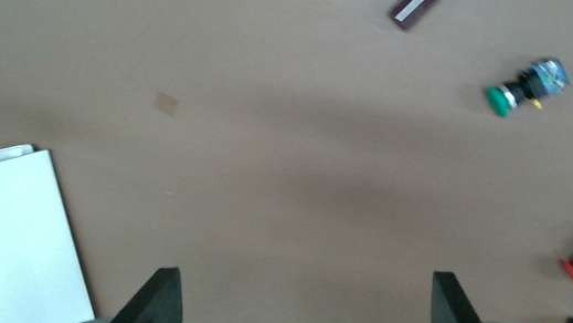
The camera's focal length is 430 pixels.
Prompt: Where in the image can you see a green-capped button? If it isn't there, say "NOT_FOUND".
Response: x=523, y=90

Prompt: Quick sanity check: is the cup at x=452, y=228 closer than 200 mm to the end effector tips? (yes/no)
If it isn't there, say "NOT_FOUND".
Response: NOT_FOUND

